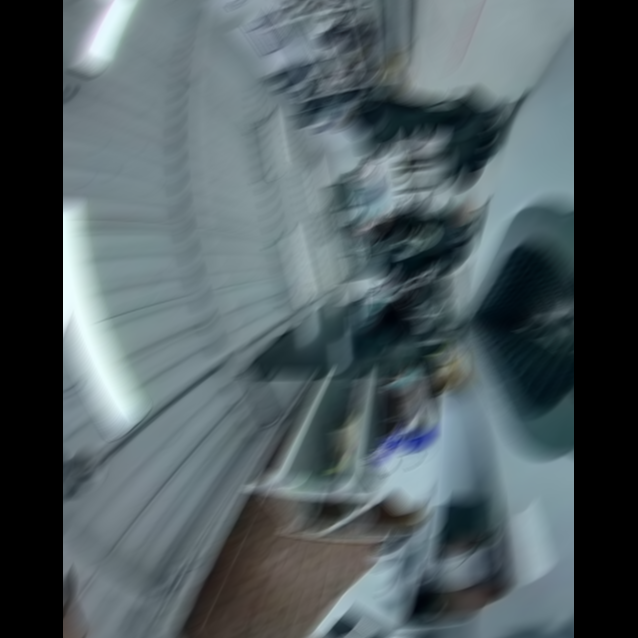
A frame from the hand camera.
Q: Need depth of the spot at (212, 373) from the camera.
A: roughly 205 centimeters
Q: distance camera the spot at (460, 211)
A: roughly 222 centimeters
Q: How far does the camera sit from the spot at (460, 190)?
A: roughly 207 centimeters
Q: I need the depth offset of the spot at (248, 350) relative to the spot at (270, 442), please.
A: roughly 42 centimeters
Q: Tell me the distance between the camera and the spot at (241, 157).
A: roughly 236 centimeters
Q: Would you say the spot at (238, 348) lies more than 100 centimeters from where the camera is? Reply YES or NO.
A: YES
